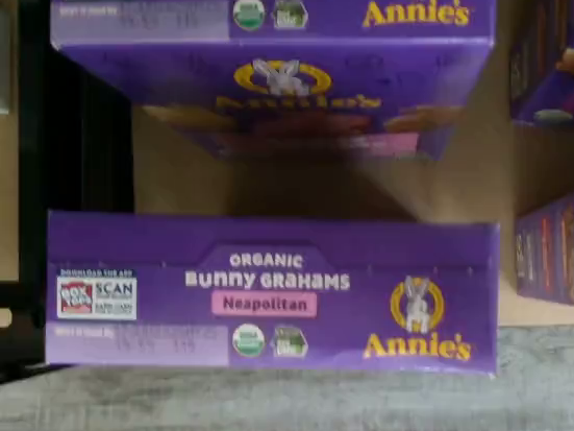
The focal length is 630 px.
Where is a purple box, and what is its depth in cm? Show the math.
Pixel: (267, 69)
Opposite edges: (91, 71), (479, 71)
Apparent span = 479 - 91 = 388 px
True span ≈ 13.2 cm
Distance = focal length * true span / apparent span = 630 * 13.2 / 388 = 21.4 cm
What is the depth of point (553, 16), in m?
0.279
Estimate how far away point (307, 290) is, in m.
0.185
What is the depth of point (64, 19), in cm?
19.2
